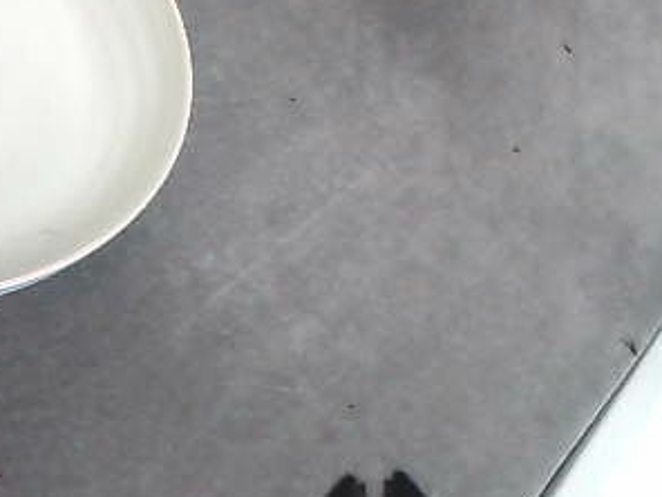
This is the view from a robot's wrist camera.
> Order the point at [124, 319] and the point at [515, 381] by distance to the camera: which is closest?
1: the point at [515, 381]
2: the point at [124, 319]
2: the point at [124, 319]
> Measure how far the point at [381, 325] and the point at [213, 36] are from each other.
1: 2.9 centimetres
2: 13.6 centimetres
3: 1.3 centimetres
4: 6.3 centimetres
2: 13.6 centimetres
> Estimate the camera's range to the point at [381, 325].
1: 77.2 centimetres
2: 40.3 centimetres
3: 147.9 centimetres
2: 40.3 centimetres
